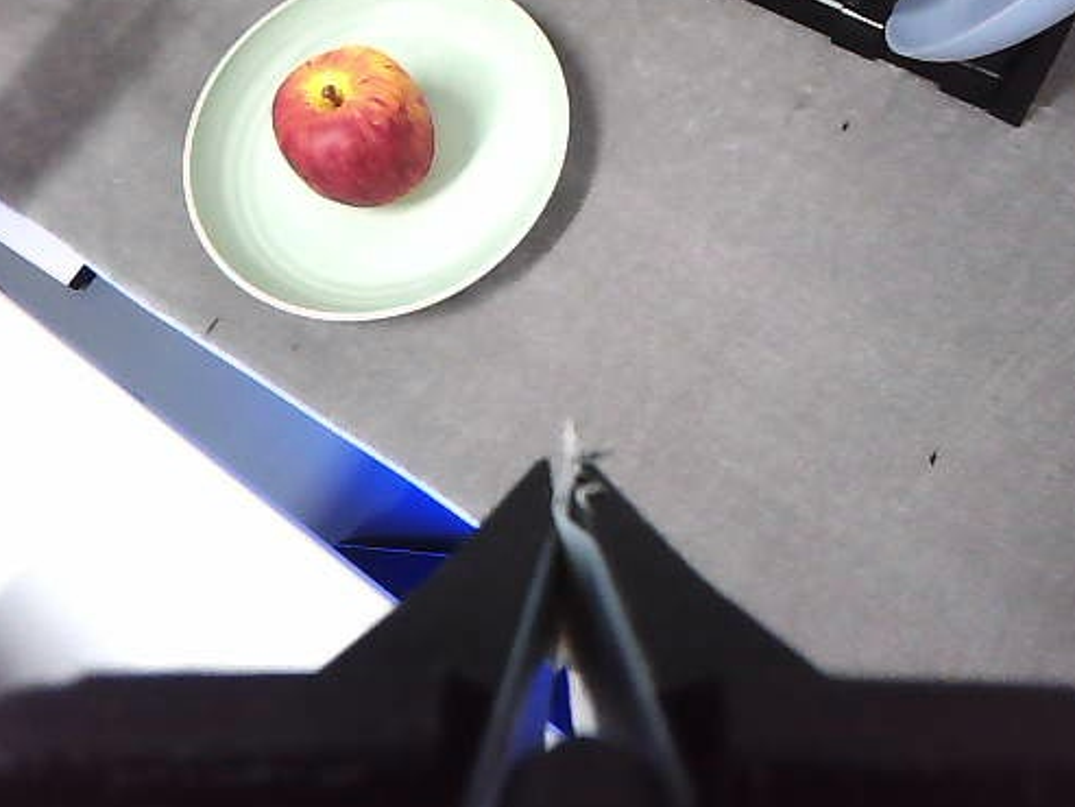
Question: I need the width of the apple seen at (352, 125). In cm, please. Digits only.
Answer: 6.9

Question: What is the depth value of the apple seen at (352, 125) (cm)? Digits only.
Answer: 44.3

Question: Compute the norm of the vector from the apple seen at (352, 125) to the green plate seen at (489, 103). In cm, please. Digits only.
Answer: 9.1

